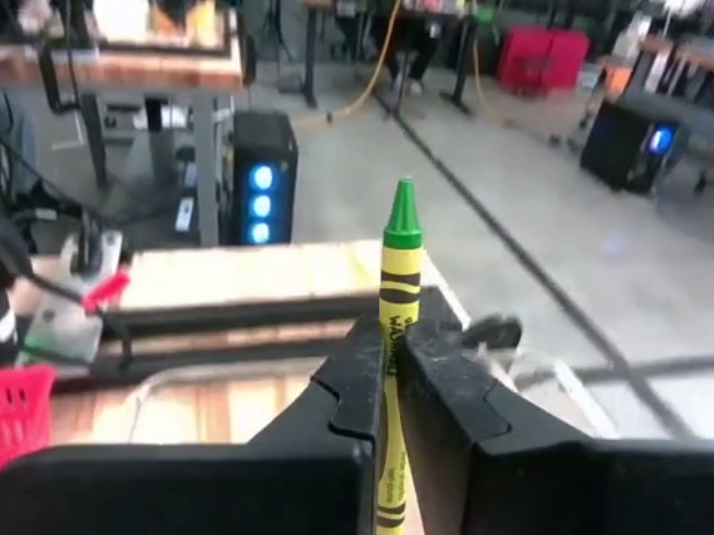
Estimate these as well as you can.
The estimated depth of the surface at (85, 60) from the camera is one hundred twelve centimetres.
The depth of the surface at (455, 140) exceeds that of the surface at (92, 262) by three hundred thirteen centimetres.
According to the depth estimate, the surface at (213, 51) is one hundred thirty-three centimetres from the camera.
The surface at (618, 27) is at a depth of four hundred sixty-one centimetres.
